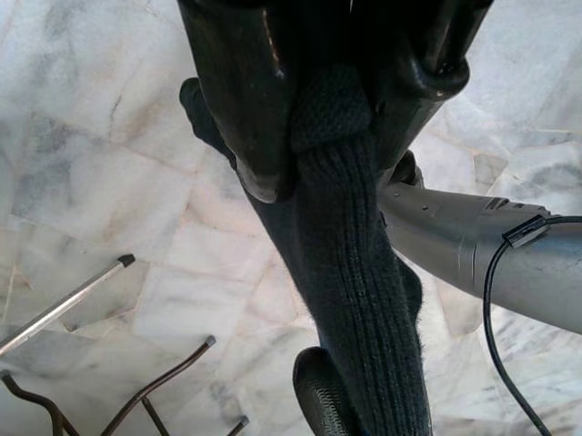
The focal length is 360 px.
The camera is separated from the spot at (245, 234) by 93.9 centimetres.
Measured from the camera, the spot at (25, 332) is 74.4 centimetres away.
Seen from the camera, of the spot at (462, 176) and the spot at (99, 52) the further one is the spot at (462, 176).
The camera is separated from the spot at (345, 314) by 7.3 centimetres.
